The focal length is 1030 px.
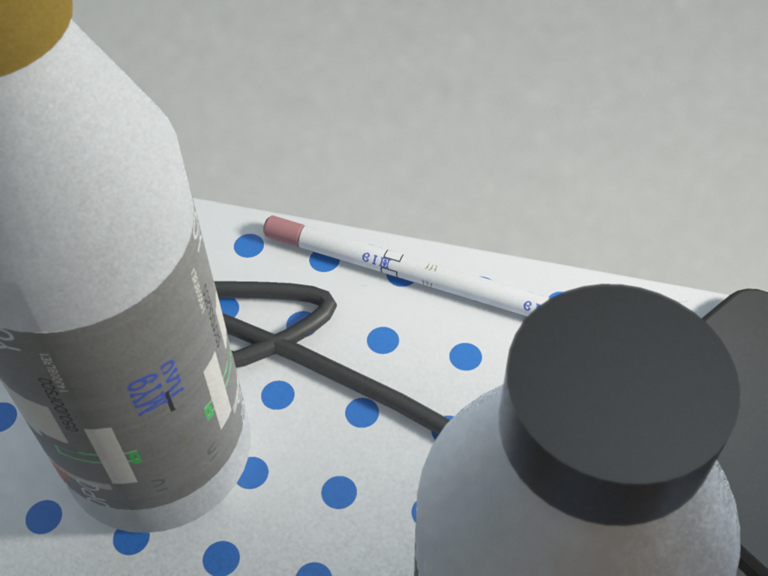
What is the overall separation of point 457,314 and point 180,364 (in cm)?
11.1

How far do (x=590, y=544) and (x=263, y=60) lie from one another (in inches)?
56.98

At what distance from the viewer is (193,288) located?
0.213m

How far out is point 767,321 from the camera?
0.974 feet

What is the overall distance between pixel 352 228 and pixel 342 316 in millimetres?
34

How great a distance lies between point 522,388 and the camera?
13.3 centimetres

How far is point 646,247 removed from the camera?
4.306 feet

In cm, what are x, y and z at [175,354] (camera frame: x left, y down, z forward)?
(4.4, 1.4, 21.7)

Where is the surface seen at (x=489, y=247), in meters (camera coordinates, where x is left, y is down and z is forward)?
(-0.134, -0.052, 1.316)

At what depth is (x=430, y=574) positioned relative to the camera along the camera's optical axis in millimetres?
164

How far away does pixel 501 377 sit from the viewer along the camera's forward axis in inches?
11.69

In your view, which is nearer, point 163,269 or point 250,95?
point 163,269

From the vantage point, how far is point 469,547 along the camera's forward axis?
154 mm

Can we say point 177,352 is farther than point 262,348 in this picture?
No

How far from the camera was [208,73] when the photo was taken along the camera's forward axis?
1.510 metres

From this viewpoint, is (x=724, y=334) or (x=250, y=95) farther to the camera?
(x=250, y=95)

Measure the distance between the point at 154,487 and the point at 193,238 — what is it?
0.075 m
